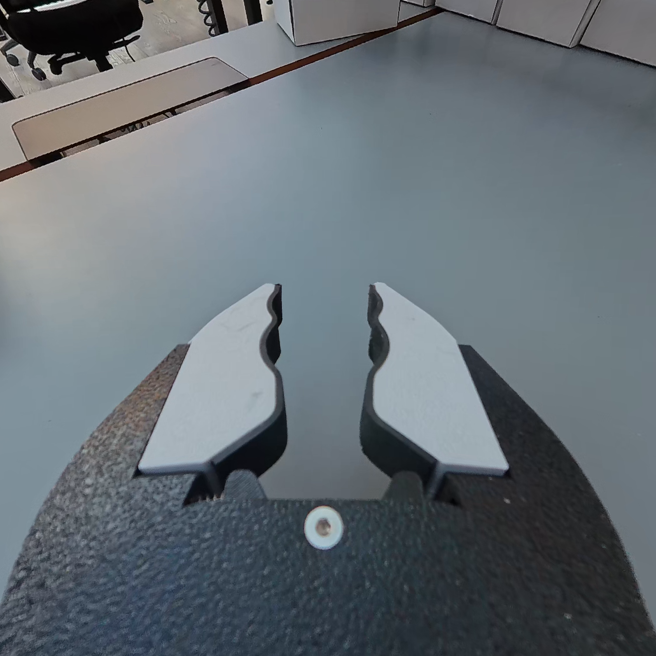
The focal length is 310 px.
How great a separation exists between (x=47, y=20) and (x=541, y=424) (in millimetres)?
2119

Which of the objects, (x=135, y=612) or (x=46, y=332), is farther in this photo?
(x=46, y=332)

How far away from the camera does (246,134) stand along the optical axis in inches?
12.06

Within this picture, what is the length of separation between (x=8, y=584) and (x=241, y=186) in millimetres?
273

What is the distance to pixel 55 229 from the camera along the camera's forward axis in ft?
0.814

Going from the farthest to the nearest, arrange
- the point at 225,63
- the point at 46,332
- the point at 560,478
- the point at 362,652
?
the point at 225,63 > the point at 46,332 > the point at 560,478 > the point at 362,652

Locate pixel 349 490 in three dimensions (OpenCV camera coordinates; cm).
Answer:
(1.0, 7.6, 15.2)

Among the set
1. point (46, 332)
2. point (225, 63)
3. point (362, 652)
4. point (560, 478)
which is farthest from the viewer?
point (225, 63)

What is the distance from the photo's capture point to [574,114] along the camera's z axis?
30.1 cm

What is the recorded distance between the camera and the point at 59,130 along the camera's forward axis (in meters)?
0.324

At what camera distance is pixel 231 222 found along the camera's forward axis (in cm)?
24.5

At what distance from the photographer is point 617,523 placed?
0.142 m

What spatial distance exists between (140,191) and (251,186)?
0.321 ft

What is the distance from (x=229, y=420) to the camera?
71 millimetres

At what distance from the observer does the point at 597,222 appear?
0.228 meters

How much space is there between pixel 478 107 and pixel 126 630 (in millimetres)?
424

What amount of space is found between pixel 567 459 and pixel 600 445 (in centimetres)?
12.9

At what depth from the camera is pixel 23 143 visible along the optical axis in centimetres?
31.5

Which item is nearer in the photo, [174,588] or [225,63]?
[174,588]

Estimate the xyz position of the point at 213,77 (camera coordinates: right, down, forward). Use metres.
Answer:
(-0.145, -0.315, 0.374)

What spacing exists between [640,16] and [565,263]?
1.168 ft

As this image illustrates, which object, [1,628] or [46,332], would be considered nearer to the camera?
[1,628]

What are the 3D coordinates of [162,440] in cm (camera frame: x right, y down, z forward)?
(-3.5, 2.3, 6.7)
